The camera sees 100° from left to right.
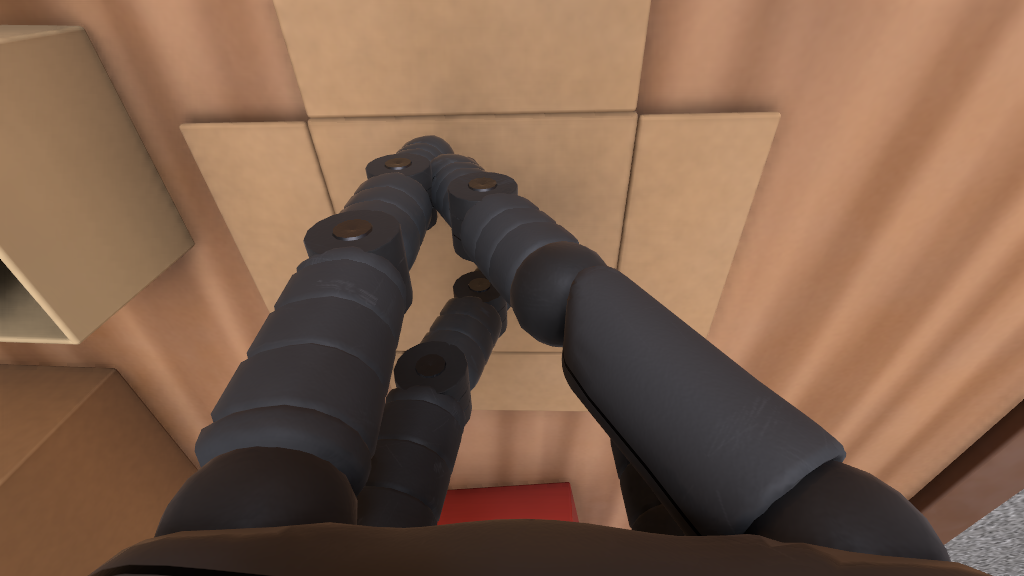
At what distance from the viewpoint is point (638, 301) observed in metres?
0.06

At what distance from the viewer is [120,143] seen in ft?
0.49

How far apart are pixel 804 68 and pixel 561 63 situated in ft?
0.25

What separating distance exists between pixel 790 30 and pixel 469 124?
0.10 m

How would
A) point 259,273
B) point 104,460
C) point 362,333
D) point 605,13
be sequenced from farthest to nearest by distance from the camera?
point 104,460
point 259,273
point 605,13
point 362,333

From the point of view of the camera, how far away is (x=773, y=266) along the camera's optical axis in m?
0.18

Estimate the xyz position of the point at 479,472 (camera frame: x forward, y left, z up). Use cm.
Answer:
(28.6, 2.1, -12.1)

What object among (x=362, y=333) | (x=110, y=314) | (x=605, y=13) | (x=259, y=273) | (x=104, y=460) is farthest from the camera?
(x=104, y=460)

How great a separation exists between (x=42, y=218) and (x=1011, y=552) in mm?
3544

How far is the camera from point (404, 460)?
0.08 metres

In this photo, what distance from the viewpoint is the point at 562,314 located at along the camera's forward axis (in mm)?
71

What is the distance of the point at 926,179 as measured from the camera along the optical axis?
15.4cm

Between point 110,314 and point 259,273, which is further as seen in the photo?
point 259,273

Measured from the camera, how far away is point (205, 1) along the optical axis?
0.13m

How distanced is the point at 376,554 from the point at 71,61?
180 millimetres

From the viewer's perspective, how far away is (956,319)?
0.630ft

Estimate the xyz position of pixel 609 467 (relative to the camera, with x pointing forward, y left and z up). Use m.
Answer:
(0.276, -0.062, -0.114)

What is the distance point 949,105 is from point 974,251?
69 mm

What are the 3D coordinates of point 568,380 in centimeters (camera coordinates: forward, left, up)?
(6.7, -0.9, -1.4)

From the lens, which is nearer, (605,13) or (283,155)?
(605,13)

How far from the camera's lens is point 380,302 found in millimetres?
70

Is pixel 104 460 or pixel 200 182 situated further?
pixel 104 460

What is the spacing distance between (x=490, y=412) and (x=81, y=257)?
183 millimetres
